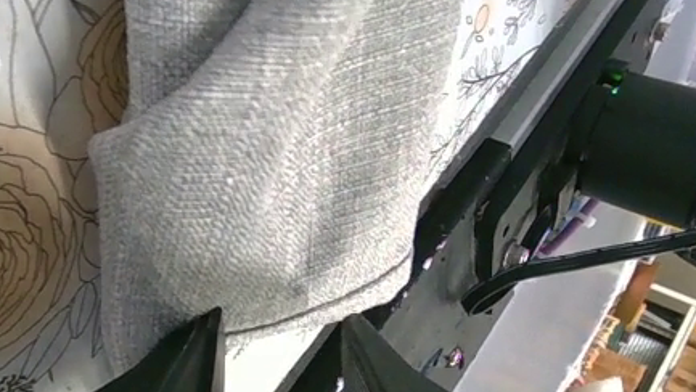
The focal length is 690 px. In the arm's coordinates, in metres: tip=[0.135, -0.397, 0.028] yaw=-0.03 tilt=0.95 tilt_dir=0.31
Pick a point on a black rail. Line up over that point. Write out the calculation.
Black rail: pixel (566, 98)
Where the gripper would land: (273, 319)
Error right in the picture ≈ 0.218 m
Error up in the picture ≈ -0.024 m, ignoring height (the point only appears above the landing spot because of the viewpoint)
Picture right, in the arm's axes = (cos(yaw), sin(yaw)) = (cos(-0.03), sin(-0.03)) = (1.000, -0.030)
Picture up, in the arm's axes = (-sin(yaw), cos(yaw)) = (0.030, 1.000)
Move = error right * picture right + error up * picture up = 0.218 * (1.000, -0.030) + (-0.024) * (0.030, 1.000) = (0.217, -0.031) m
Target = tip + move = (0.135, -0.397) + (0.217, -0.031) = (0.352, -0.428) m
Distance to move = sqrt(0.217^2 + (-0.031)^2) = 0.219 m
Lined up before moving (within 0.02 m)? 0.219 >= 0.02, so no
